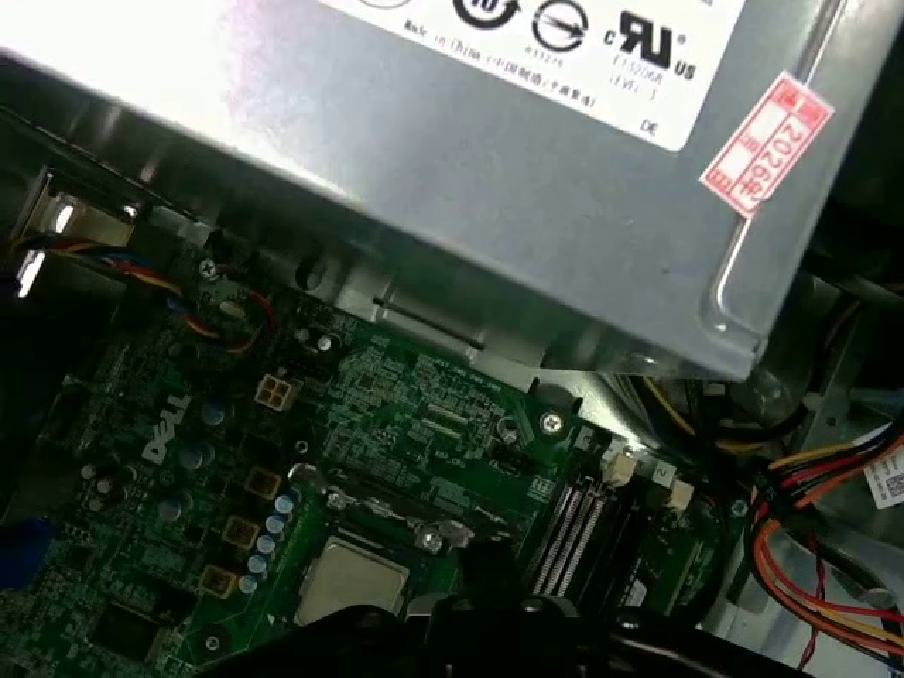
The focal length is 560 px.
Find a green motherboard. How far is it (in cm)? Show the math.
Location: (305, 473)
Edges: (77, 480), (584, 474)
Span in the image = sqrt((584 - 77)^2 + (480 - 474)^2) = 507 px
Real span: about 17.8 cm
Distance from the camera = focal length * real span / span in the image = 560 * 17.8 / 507 = 19.7 cm
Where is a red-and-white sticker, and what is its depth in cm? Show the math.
Location: (788, 116)
Edges: (725, 200), (810, 90)
Span in the image = sqrt((810 - 725)^2 + (200 - 90)^2) = 139 px
Real span: about 1.5 cm
Distance from the camera = focal length * real span / span in the image = 560 * 1.5 / 139 = 6.0 cm
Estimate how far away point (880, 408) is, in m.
0.20
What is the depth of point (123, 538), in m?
0.20
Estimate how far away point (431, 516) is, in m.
0.20
